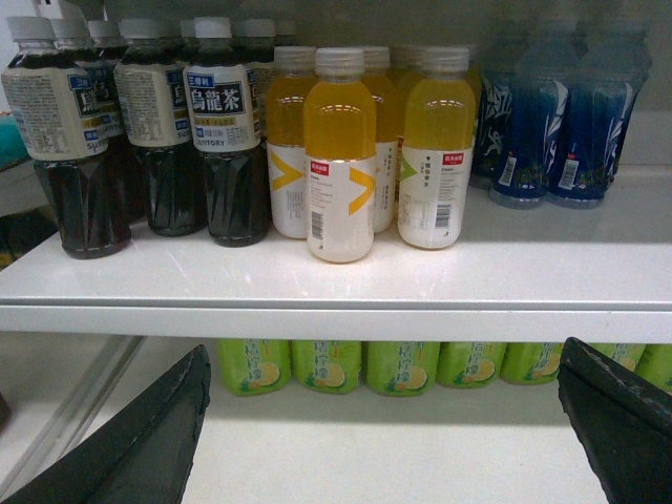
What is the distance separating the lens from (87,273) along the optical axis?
394mm

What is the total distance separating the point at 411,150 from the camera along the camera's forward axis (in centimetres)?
38.9

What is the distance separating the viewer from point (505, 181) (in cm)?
52.6

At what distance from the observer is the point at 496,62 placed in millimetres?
552

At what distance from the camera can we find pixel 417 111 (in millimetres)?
375

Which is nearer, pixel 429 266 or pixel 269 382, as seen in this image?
pixel 429 266

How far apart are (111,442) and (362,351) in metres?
0.554

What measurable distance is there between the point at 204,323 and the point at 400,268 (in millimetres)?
184

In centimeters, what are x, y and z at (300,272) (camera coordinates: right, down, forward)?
(-4.1, 0.8, 39.2)

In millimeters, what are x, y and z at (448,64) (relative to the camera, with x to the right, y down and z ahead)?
(89, -171, 358)

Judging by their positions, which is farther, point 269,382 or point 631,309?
point 269,382

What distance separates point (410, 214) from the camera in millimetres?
416

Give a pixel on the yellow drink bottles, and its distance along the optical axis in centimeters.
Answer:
[338, 158], 35.0 centimeters

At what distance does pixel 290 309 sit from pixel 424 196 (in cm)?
16.4

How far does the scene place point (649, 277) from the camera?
0.390 meters

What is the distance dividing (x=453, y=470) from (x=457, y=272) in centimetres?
26.1

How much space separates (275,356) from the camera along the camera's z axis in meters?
0.566
